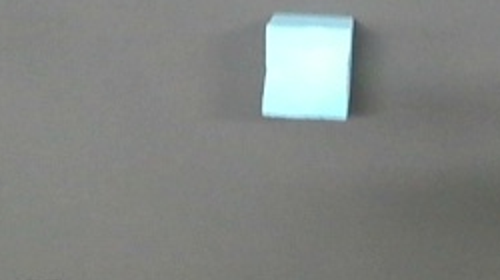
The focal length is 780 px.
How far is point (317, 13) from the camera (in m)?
0.578
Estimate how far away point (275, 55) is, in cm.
52.2
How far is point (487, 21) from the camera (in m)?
0.576
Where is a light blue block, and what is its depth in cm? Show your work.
Position in the image: (307, 47)
Edge pixels: (266, 64), (350, 69)
Span in the image = sqrt((350 - 266)**2 + (69 - 64)**2) = 84 px
Physical span ~ 5.6 cm
Depth = focal length * physical span / span in the image = 780 * 5.6 / 84 = 52.0 cm
